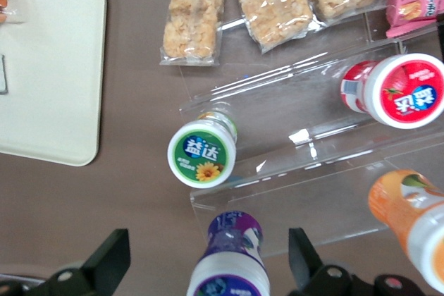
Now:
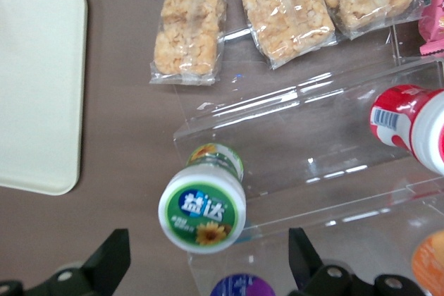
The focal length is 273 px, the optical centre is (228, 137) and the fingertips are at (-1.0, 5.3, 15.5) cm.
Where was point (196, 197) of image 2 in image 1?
[196, 142]
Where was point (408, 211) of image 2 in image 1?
[368, 159]
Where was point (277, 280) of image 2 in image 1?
[262, 216]
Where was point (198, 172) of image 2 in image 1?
[197, 123]
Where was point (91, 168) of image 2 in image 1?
[109, 143]
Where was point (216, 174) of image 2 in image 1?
[212, 125]
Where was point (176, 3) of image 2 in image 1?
out of view
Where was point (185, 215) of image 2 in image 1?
[188, 156]
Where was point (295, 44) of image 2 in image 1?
[281, 30]
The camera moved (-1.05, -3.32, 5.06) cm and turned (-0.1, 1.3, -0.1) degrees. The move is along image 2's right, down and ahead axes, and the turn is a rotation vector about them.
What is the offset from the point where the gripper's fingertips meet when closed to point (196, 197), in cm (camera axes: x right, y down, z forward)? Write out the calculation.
Match in image 1: (196, 142)
Lens distortion: small
With the camera's turn undone = (196, 142) rotated by (0.1, -1.3, 0.1) degrees = (190, 141)
Parallax in y = 141 - 197 = -56 px
Pixels from centre = 141 - 137 = 4 px
Depth = (focal length × move down - pixels from centre × move ahead) / parallax = (273 × (-3.32) - 4 × 5.06) / (-56) = (-906.36 - 20.24) / (-56) = -926.6 / (-56) = 16.5 cm
Right of the camera = (x - centre x) × depth / focal length = (196 - 228) × 16.5 / 273 = -1.9 cm
Down from the camera = (y - centre y) × depth / focal length = (197 - 137) × 16.5 / 273 = 3.6 cm
From the fingertips = (right, down, depth) - fingertips = (-1.9, 3.6, 16.5) - (-1.0, 5.3, 15.5) = (-0.9, -1.7, 1.0) cm
Between the fingers? maybe
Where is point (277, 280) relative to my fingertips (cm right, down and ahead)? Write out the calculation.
Match in image 1: (262, 216)
Lens distortion: small
With the camera's turn undone = (262, 216) rotated by (0.1, -1.3, 0.1) degrees = (256, 215)
Parallax in y = 215 - 280 = -65 px
Pixels from centre = 215 - 137 = 78 px
Depth = (focal length × move down - pixels from centre × move ahead) / parallax = (273 × (-3.32) - 78 × 5.06) / (-65) = (-906.36 - 394.68) / (-65) = -1301.04 / (-65) = 20.0 cm
Right of the camera = (x - centre x) × depth / focal length = (277 - 228) × 20.0 / 273 = 3.6 cm
Down from the camera = (y - centre y) × depth / focal length = (280 - 137) × 20.0 / 273 = 10.5 cm
From the fingertips = (right, down, depth) - fingertips = (3.6, 10.5, 20.0) - (-1.0, 5.3, 15.5) = (4.6, 5.2, 4.5) cm
Between the fingers? no
